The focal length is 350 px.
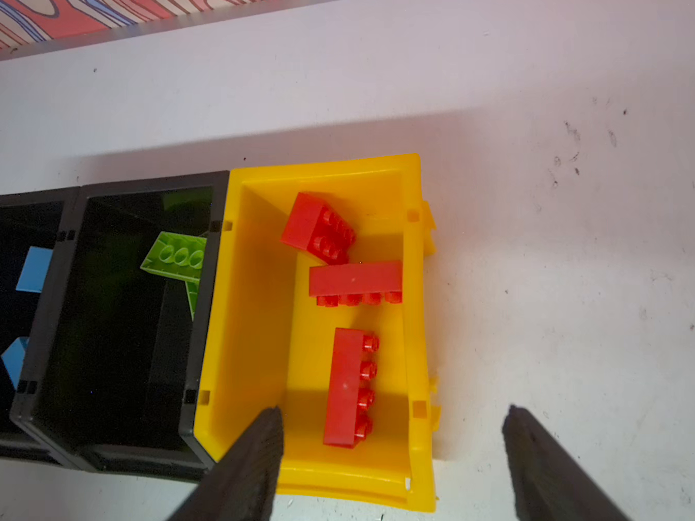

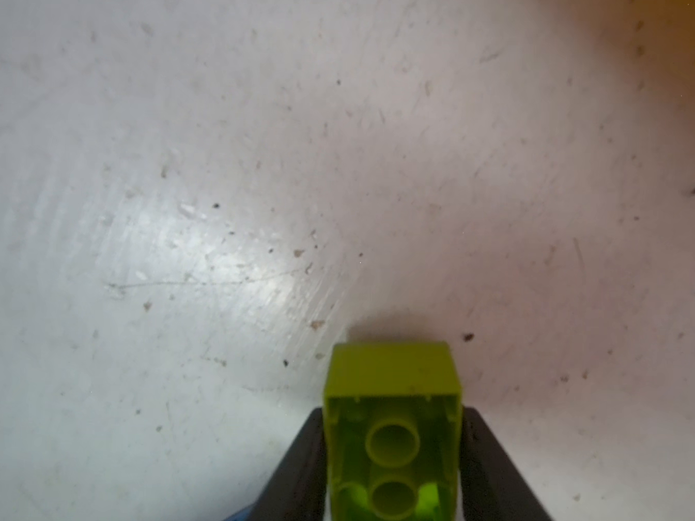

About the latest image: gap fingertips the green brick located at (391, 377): 1.9 cm.
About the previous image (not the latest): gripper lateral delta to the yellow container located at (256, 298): 8.1 cm left.
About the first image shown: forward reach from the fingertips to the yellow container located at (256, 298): 11.9 cm.
